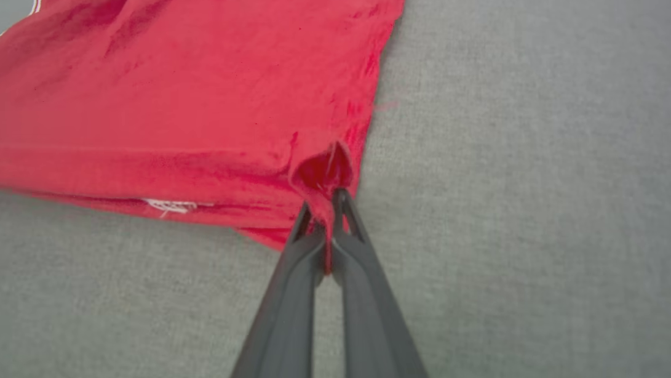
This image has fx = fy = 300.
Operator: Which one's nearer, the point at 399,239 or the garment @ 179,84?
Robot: The point at 399,239
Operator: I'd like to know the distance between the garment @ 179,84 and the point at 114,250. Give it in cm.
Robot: 12.4 centimeters
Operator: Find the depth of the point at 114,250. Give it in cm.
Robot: 16.5 centimeters
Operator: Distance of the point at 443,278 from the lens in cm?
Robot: 14.7 centimeters
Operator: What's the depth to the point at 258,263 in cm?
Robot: 15.5 centimeters
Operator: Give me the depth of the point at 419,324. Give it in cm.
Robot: 14.0 centimeters
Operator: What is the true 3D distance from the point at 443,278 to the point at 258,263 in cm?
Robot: 9.2 centimeters
